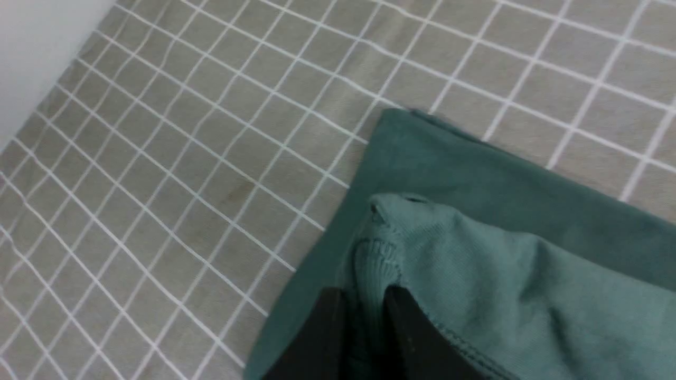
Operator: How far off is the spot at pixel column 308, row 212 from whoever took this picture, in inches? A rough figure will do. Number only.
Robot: 15
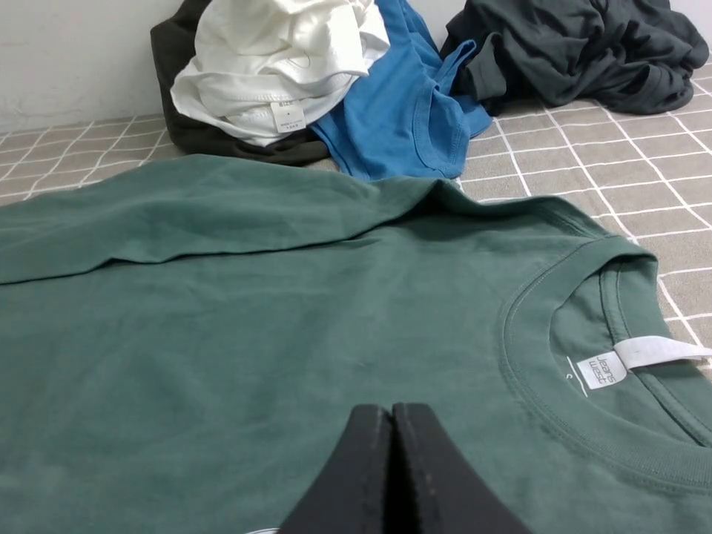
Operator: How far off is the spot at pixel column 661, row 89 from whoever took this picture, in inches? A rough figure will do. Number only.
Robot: 23
